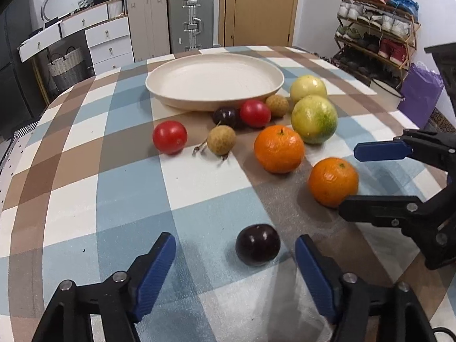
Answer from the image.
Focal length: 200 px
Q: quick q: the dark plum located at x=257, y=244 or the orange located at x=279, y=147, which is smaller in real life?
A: dark plum
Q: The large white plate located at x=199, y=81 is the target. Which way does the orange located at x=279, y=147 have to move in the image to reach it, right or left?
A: left
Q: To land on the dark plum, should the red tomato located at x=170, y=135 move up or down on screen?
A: down
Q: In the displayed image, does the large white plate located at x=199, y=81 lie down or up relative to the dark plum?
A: up
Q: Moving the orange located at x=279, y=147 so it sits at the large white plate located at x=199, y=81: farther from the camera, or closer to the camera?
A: farther
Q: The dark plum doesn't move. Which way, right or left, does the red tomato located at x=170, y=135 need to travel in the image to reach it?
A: right
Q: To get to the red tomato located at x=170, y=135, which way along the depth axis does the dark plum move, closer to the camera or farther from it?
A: farther
